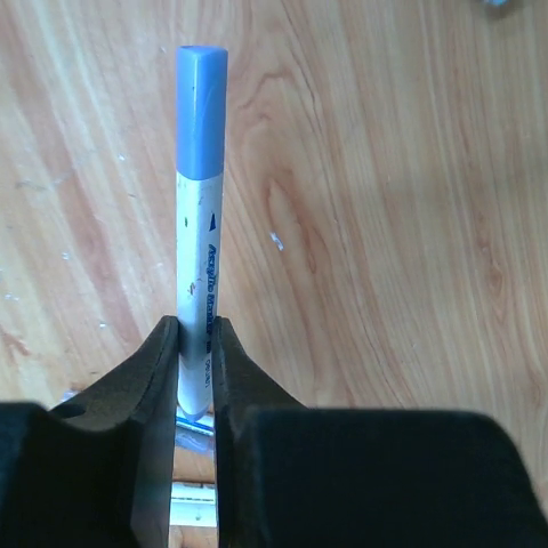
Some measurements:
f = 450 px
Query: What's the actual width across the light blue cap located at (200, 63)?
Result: 1 cm.
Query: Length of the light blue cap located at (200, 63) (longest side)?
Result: 3 cm.
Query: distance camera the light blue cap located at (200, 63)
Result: 10 cm.
